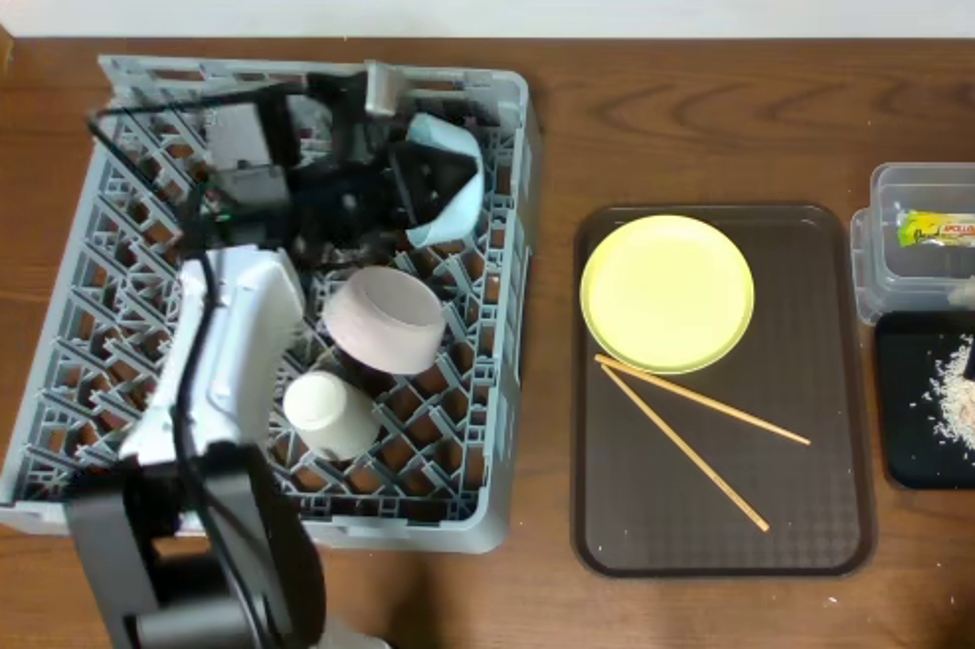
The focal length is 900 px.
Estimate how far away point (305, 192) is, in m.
0.673
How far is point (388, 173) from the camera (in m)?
0.702
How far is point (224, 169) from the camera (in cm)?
62.3
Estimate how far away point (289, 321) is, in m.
0.575
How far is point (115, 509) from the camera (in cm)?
43.1
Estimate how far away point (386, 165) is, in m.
0.699
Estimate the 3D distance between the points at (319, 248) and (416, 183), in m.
0.122
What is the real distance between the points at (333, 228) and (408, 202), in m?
0.060
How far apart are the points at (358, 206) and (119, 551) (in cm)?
33.5
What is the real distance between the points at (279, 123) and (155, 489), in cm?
29.6
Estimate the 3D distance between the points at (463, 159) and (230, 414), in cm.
36.8
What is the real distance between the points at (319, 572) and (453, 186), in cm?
37.0
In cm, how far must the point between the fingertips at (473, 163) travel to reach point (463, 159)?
1.6
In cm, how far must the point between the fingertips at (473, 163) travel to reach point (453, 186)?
3.6
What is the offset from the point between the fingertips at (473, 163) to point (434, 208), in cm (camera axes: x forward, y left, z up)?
-4.6, 2.5, -4.7
